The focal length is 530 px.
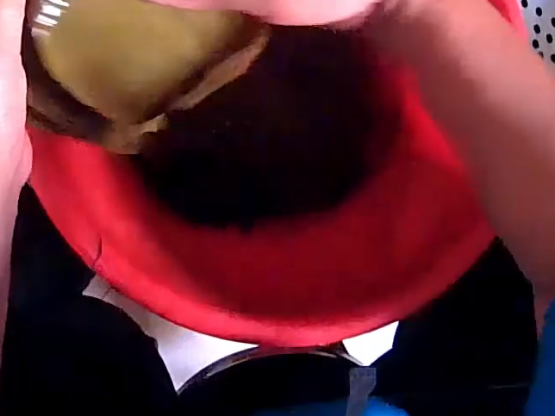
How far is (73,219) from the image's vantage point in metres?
0.347

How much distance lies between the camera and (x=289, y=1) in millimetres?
209

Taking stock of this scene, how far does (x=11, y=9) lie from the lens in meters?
0.167

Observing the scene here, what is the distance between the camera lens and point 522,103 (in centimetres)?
23.5

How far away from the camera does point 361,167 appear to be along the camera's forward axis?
58.6 centimetres
